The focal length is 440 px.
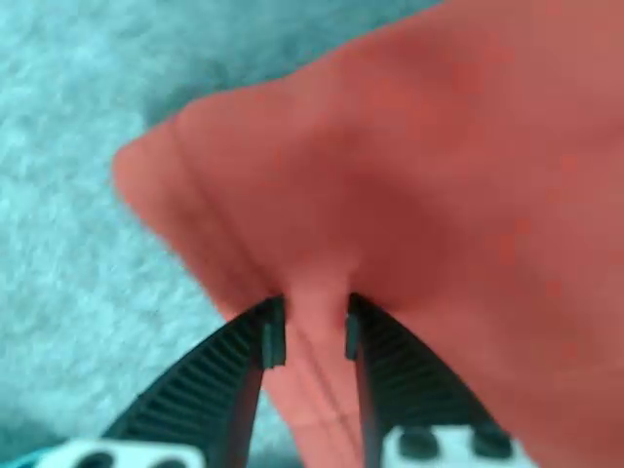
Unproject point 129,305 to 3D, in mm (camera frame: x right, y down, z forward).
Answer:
(-55, 22, 135)

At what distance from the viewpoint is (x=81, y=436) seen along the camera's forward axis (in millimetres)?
149

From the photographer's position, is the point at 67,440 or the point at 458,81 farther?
the point at 67,440

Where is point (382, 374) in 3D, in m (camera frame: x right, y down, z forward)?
(0.016, 0.030, 0.095)

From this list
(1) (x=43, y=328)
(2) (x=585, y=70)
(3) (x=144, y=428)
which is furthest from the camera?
(1) (x=43, y=328)

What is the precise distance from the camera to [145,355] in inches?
5.50

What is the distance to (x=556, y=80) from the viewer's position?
0.361 ft

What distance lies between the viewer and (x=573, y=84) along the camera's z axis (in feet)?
0.361

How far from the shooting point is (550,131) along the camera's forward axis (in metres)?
0.114

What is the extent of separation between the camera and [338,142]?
0.111m

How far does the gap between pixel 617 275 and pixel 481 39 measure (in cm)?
7.5

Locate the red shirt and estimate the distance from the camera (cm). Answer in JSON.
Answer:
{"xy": [439, 175], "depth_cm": 11.6}

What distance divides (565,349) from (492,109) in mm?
72

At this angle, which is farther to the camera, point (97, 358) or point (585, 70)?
point (97, 358)

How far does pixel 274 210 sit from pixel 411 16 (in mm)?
59

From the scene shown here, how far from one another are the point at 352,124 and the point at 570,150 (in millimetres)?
58

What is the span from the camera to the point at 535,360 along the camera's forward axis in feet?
0.418

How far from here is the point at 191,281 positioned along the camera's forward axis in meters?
0.132
